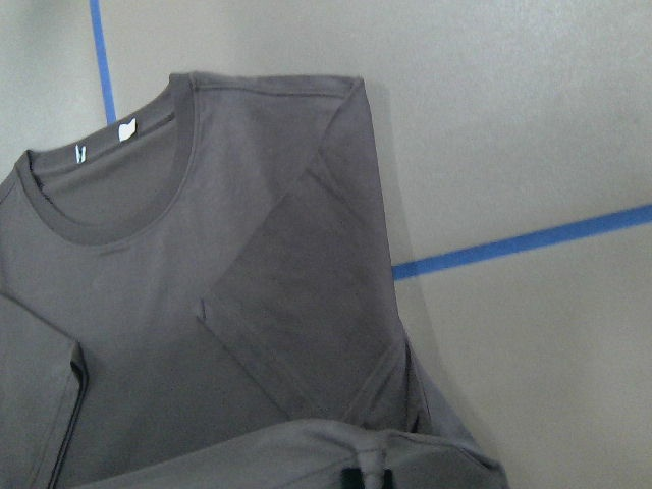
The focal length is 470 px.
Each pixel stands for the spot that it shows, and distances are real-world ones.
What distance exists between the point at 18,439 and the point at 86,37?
361 mm

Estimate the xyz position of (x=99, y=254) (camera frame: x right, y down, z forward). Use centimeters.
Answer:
(-19.1, 0.9, 39.4)

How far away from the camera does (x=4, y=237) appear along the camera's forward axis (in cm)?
43.5

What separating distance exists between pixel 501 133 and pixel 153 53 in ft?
0.939

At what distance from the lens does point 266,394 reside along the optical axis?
0.332m

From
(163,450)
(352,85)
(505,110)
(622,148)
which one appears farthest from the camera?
(163,450)

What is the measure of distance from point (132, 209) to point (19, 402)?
8.01 inches

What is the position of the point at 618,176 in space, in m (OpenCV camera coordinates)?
(0.166, -0.038, 0.267)

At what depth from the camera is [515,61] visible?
0.291 meters

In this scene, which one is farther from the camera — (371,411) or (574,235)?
(371,411)

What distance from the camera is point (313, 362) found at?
0.320m

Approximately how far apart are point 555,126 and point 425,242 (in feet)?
0.338

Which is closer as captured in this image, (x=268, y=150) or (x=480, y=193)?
(x=480, y=193)

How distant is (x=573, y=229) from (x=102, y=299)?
1.159 ft

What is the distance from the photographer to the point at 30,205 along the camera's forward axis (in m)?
0.427

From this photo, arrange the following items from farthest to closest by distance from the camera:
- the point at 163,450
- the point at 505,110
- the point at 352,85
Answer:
the point at 163,450, the point at 352,85, the point at 505,110

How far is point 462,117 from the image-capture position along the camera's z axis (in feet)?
0.985

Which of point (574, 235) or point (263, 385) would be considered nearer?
point (574, 235)

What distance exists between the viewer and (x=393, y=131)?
315 mm

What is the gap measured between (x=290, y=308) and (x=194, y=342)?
0.279 ft

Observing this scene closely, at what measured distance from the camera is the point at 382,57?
12.65 inches

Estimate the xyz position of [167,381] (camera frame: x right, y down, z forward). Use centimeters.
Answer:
(-12.3, 10.7, 36.2)

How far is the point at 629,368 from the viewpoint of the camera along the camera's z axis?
0.851 ft
